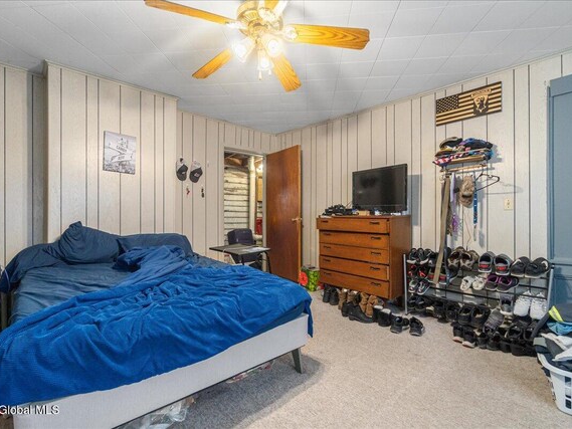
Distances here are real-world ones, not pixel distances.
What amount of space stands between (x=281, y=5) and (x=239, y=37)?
0.73 m

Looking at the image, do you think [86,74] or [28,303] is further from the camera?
[86,74]

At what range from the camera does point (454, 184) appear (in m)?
2.95

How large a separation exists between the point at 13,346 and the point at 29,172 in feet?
8.19

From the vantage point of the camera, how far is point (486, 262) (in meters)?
2.61

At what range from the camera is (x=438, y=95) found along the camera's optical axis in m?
3.16

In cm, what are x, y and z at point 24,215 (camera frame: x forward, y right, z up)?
(263, -262, -1)

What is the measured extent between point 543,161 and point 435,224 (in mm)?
1077

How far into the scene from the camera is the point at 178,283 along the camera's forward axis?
5.86 feet

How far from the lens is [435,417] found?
151cm

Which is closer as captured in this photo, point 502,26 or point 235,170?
point 502,26

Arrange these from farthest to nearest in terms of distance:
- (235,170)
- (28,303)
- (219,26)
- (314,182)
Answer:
(235,170)
(314,182)
(219,26)
(28,303)

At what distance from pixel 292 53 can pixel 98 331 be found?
249 cm

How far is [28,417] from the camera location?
3.16 ft

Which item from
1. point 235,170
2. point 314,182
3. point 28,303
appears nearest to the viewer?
point 28,303

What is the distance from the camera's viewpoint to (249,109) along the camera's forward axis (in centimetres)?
376

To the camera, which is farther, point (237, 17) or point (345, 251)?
point (345, 251)

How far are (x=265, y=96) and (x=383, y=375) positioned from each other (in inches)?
122

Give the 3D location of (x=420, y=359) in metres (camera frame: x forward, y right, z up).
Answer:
(2.13, 1.04, -1.12)

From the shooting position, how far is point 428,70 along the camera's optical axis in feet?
9.05

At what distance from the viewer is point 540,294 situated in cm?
246

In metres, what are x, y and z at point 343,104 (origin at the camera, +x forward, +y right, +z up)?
(3.64, 0.76, 1.46)

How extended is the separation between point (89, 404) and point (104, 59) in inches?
112
